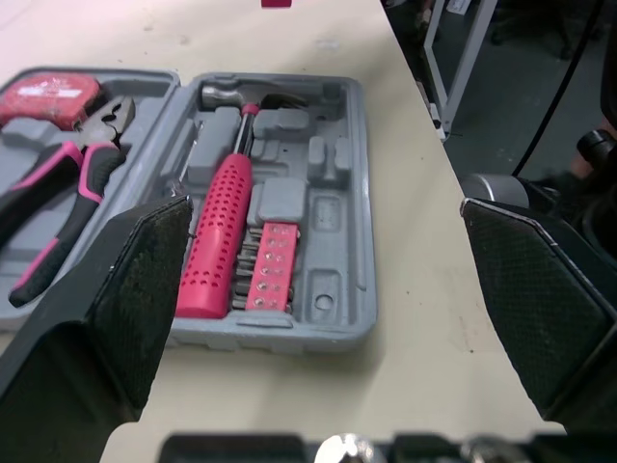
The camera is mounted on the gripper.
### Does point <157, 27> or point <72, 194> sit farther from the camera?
point <157, 27>

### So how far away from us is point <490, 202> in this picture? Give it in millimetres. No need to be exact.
91

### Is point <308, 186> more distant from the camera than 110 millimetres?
yes

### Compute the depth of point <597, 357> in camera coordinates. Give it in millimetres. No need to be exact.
57

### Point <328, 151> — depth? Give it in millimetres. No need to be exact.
225

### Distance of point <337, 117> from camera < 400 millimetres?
yes

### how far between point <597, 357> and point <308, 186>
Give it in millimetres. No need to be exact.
156

